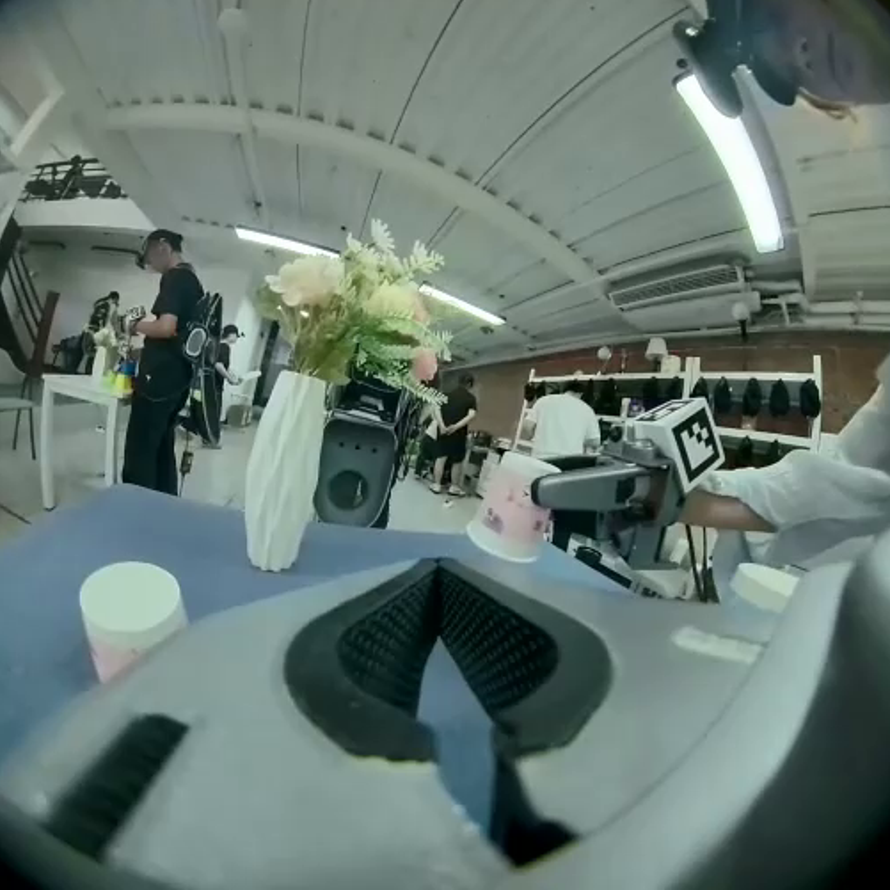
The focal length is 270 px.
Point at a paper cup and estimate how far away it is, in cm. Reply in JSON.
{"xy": [507, 528], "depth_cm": 21.6}
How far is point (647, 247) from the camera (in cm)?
171.3
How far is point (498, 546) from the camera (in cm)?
21.6
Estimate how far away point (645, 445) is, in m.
0.202
